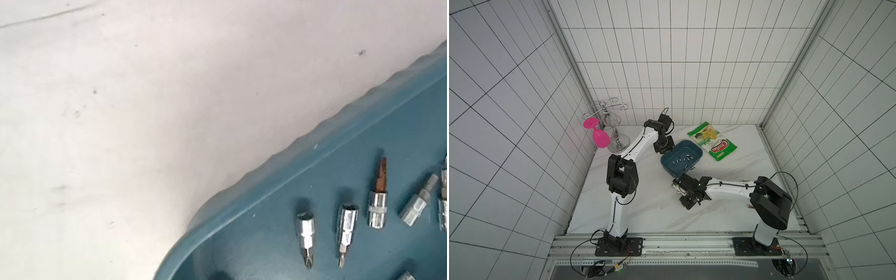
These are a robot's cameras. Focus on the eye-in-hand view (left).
**Question:** How far away does pixel x=356, y=150 sit from the point where this was shot (inches)? Format: JSON
**Answer:** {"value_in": 7.4}

**Question:** How far away does pixel x=225, y=234 sit from the point where this was shot (inches)? Format: JSON
**Answer:** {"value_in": 7.6}

**Question:** How far away does pixel x=333, y=14 sit from the point where this was shot (inches)? Format: JSON
**Answer:** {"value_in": 6.9}

